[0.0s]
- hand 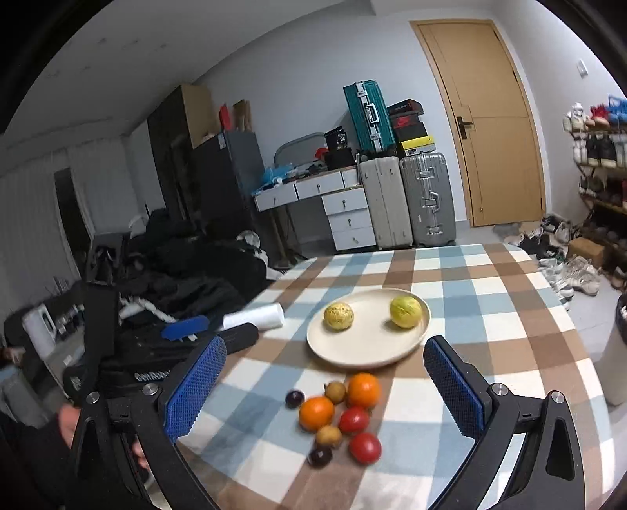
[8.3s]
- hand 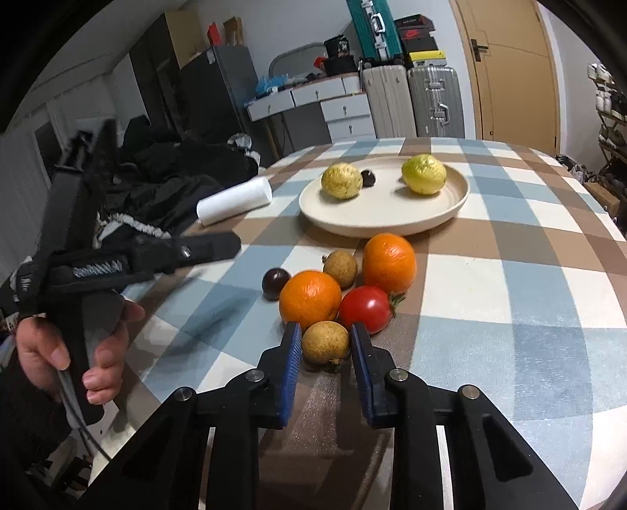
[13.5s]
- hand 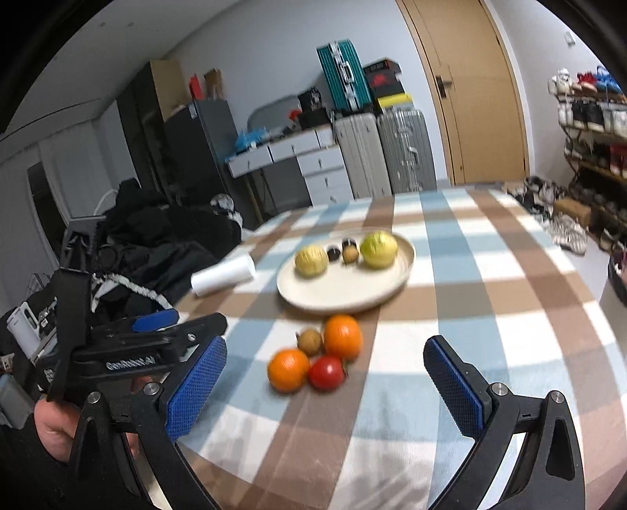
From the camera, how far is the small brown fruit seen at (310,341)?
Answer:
Around 0.24m.
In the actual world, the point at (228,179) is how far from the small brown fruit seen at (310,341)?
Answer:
Around 2.27m.
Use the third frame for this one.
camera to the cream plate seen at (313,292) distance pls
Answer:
Around 0.34m.
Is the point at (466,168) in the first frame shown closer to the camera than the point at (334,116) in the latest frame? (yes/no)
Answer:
No.
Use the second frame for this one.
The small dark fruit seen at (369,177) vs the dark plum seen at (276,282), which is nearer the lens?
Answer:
The dark plum.
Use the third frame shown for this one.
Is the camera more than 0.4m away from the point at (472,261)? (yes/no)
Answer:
No.
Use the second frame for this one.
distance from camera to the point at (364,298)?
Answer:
Around 0.14m.
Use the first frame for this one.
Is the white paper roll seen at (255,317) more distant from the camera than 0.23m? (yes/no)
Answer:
Yes.
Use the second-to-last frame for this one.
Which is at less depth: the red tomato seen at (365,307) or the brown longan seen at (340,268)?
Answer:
The red tomato.
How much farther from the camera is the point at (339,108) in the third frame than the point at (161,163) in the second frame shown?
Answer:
1.04m.
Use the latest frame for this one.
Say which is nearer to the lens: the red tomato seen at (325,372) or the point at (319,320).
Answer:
The red tomato seen at (325,372).
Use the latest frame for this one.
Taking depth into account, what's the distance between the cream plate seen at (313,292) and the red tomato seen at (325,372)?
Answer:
Around 0.16m.
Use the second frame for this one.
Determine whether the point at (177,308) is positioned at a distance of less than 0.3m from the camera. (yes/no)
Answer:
Yes.
